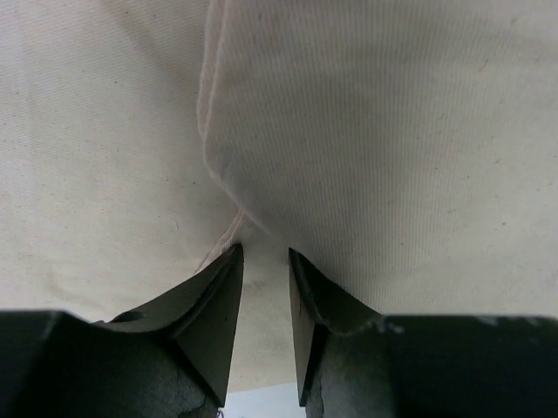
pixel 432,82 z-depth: 0.108 metres
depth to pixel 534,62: 0.105 metres
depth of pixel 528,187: 0.130 metres
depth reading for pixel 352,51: 0.101 metres
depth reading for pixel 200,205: 0.136 metres
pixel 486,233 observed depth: 0.141 metres
